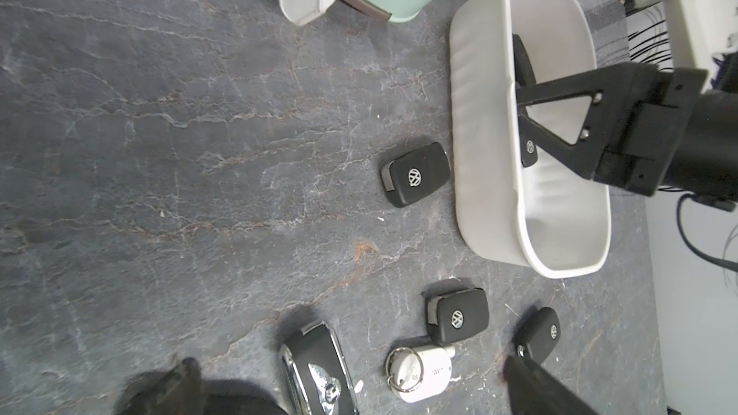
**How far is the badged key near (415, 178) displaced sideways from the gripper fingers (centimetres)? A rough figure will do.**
Right 5 centimetres

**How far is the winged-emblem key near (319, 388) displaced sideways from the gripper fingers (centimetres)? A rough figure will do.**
Left 2 centimetres

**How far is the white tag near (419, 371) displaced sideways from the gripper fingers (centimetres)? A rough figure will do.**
Right 5 centimetres

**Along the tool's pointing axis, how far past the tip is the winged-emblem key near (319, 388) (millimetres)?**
Roughly 47 millimetres

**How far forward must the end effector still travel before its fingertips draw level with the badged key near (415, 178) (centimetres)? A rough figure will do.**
Roughly 15 centimetres

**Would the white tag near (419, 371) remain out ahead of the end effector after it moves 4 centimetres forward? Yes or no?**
Yes

